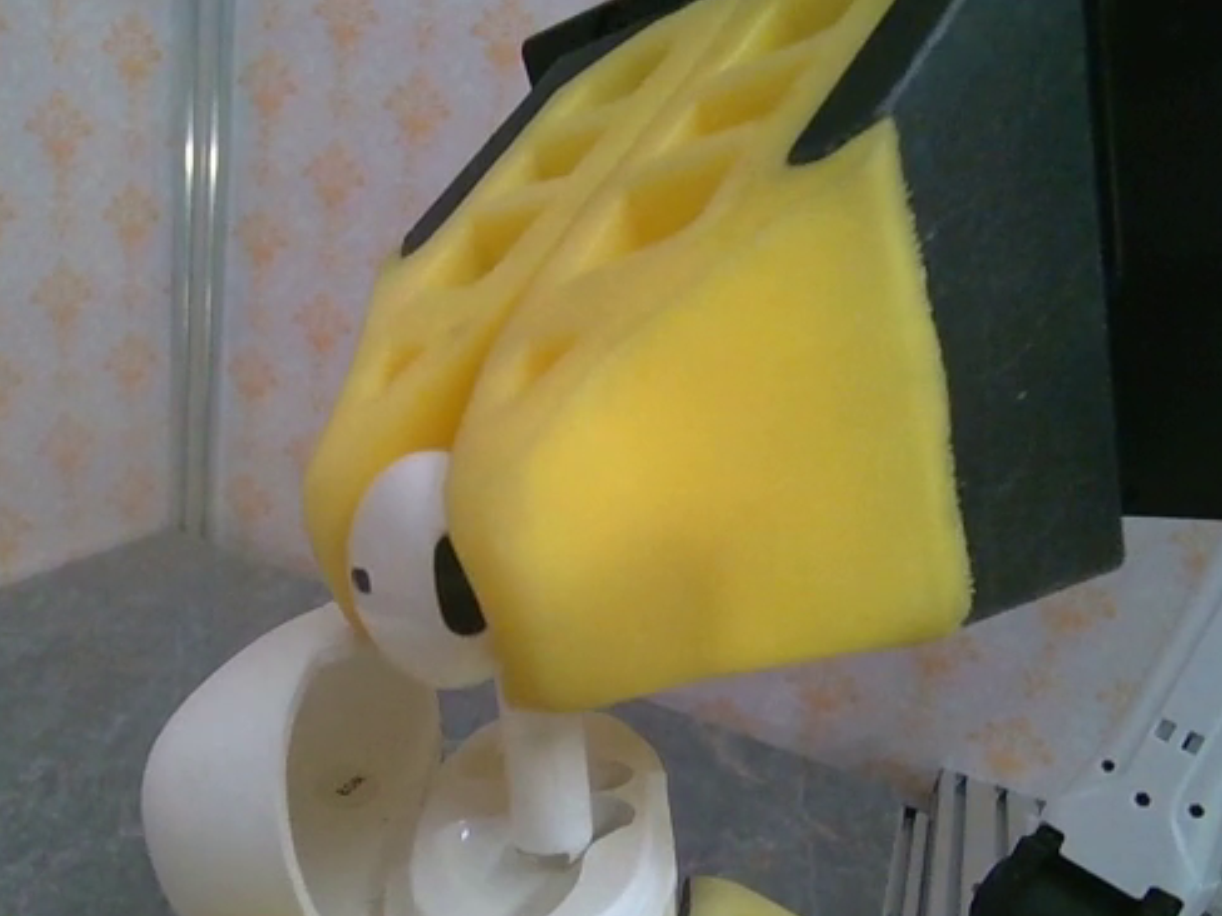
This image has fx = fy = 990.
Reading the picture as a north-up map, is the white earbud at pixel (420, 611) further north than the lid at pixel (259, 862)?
Yes

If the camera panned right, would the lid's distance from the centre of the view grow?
Yes

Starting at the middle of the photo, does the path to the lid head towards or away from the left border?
Towards

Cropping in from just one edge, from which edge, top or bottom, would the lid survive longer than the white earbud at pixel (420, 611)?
Top

